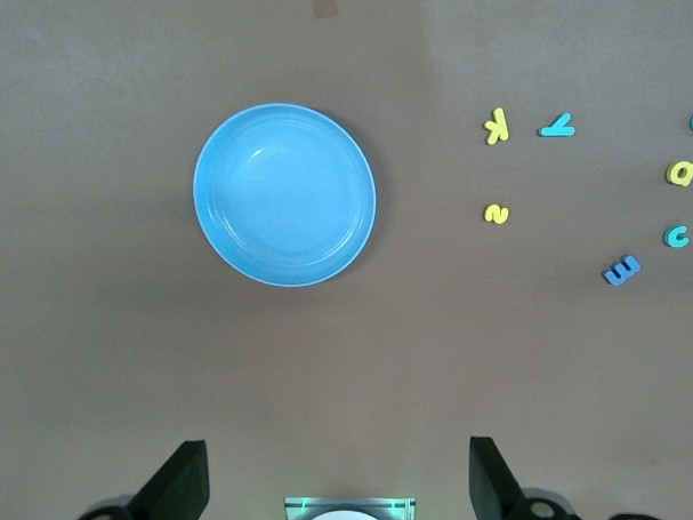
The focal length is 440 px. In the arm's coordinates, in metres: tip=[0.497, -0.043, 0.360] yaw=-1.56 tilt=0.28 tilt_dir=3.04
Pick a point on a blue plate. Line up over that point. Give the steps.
Blue plate: pixel (283, 194)
Spot straight below the gripper: (368, 223)
Offset right in the image ≈ -0.095 m
Offset up in the image ≈ 0.029 m
Image right, in the arm's axes = (cos(yaw), sin(yaw)) = (cos(-1.56), sin(-1.56)) = (0.011, -1.000)
Image up, in the arm's axes = (-sin(yaw), cos(yaw)) = (1.000, 0.011)
Move = offset right × image right + offset up × image up = -0.095 × (0.011, -1.000) + 0.029 × (1.000, 0.011) = (0.028, 0.095) m
Goal = tip + move = (0.497, -0.043) + (0.028, 0.095) = (0.525, 0.052) m
Distance to move = √(0.028² + 0.095²) = 0.099 m
Lined up to begin with (within 0.02 m)? 0.099 ≥ 0.02, so no
